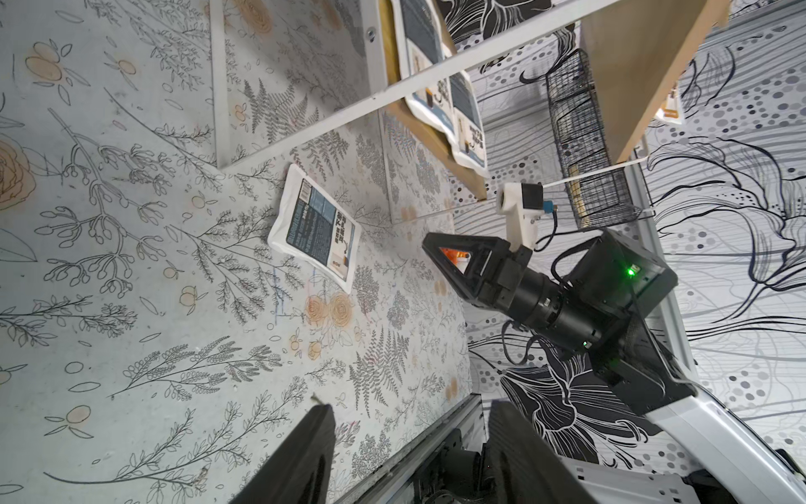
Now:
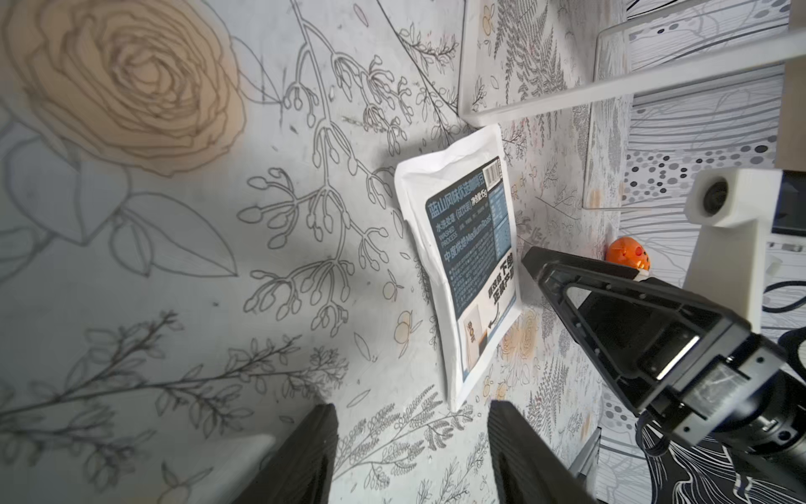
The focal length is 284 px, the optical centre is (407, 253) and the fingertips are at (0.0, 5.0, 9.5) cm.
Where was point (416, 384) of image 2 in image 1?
[209, 333]
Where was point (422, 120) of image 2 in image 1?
[184, 174]
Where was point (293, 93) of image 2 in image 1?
[70, 169]
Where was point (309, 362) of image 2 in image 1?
[101, 311]
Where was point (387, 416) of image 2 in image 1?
[181, 351]
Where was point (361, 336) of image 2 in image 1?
[147, 299]
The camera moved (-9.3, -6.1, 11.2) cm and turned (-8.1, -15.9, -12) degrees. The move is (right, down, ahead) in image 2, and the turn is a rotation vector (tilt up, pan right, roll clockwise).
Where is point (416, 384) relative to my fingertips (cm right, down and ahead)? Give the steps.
In image 1: (209, 333)
Lens distortion: small
Without the rotation = (209, 333) rotated by (8.1, 15.9, 12) degrees = (305, 255)
Disparity in y = 255 − 384 = -129 px
Pixels from centre = 255 − 253 = 2 px
Depth = (focal length × move down − pixels from centre × move ahead) / disparity = (284 × (-6.1) − 2 × 11.2) / (-129) = (-1732.4 − 22.4) / (-129) = -1754.8 / (-129) = 13.6 cm
Right of the camera ≈ 0.4 cm
Down from the camera ≈ 5.9 cm
Offset = (right, down, depth) − fingertips = (0.4, 5.9, 13.6) − (0.0, 5.0, 9.5) = (0.4, 0.9, 4.1) cm
Would the fingertips close on that exact spot? no
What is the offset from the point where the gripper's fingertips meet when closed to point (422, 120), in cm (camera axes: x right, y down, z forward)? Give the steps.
In image 1: (184, 174)
Lens distortion: small
Without the rotation = (184, 174) rotated by (8.1, 15.9, 12) degrees = (304, 111)
Disparity in x = 304 − 422 = -118 px
Pixels from centre = 304 − 407 = -103 px
Depth = (focal length × move right − pixels from centre × move ahead) / disparity = (284 × (-9.3) − (-103) × 11.2) / (-118) = (-2641.2 − (-1153.6)) / (-118) = -1487.6 / (-118) = 12.6 cm
Right of the camera ≈ 0.6 cm
Down from the camera ≈ -5.5 cm
Offset = (right, down, depth) − fingertips = (0.6, -5.5, 12.6) − (0.0, 5.0, 9.5) = (0.6, -10.5, 3.1) cm
Would the fingertips close on that exact spot? no
